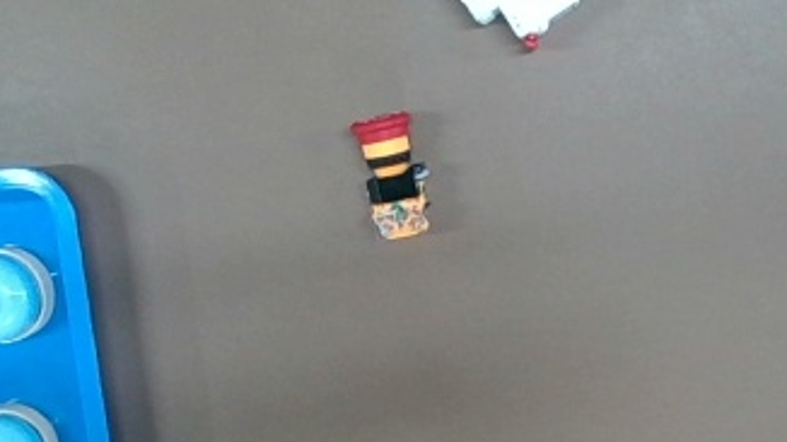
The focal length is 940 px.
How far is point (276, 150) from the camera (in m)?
0.612
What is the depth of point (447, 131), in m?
0.606
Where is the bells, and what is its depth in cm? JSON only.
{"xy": [3, 298], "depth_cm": 59.5}
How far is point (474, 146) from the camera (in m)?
0.607
